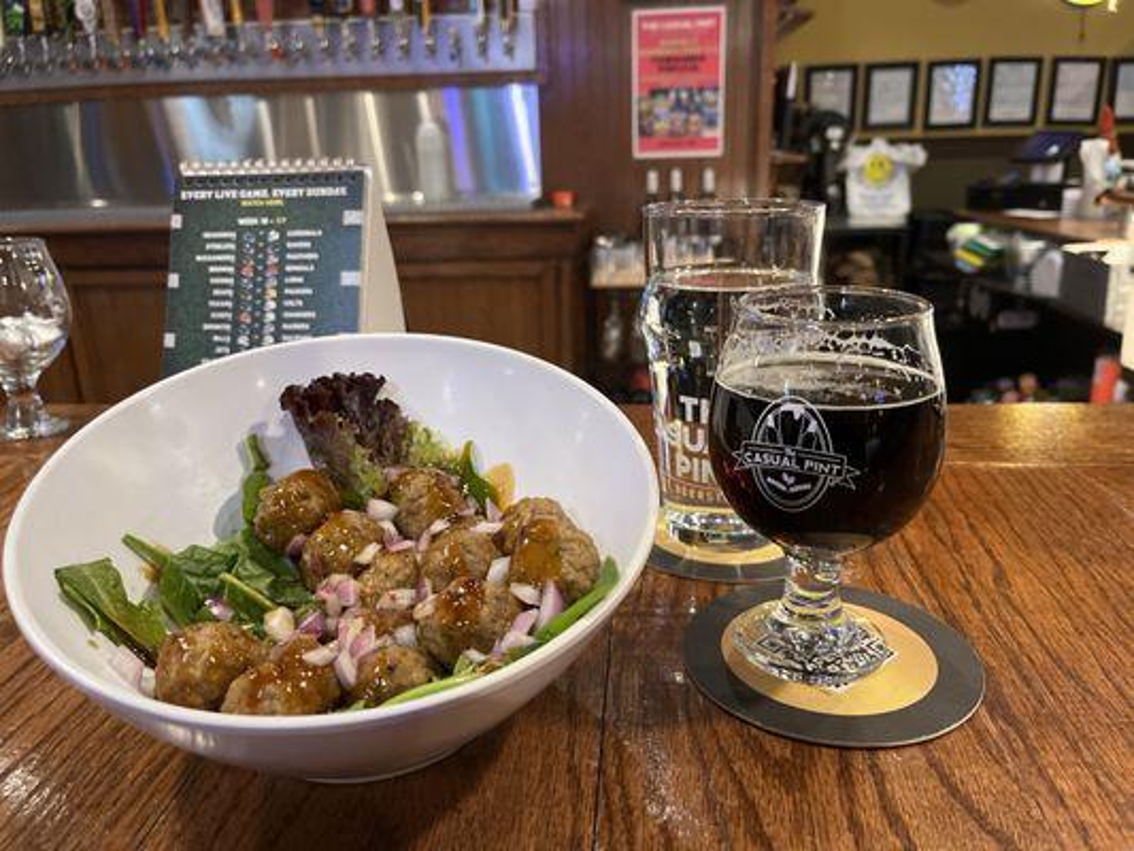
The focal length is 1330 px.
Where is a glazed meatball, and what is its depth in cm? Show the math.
Pixel: (284, 683)
Opposite edges: (224, 698), (332, 673)
Span in the image = √((332 − 224)² + (698 − 673)²) = 111 px
Physical span ≈ 3.4 cm
Distance from the camera = focal length × physical span ÷ span in the image = 1330 × 3.4 ÷ 111 = 40.7 cm
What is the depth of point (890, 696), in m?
0.457
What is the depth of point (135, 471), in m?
0.502
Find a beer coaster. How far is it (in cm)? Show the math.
Pixel: (858, 707)
Opposite edges: (686, 662), (984, 690)
Span in the image = √((984 − 686)² + (690 − 662)²) = 299 px
Physical span ≈ 10.4 cm
Distance from the camera = focal length × physical span ÷ span in the image = 1330 × 10.4 ÷ 299 = 46.3 cm
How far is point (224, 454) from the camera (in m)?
0.539
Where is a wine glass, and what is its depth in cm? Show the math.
Pixel: (824, 456)
Opposite edges: (807, 681), (837, 290)
Span in the image = √((837 − 807)² + (681 − 290)²) = 392 px
Physical span ≈ 13.2 cm
Distance from the camera = focal length × physical span ÷ span in the image = 1330 × 13.2 ÷ 392 = 44.8 cm
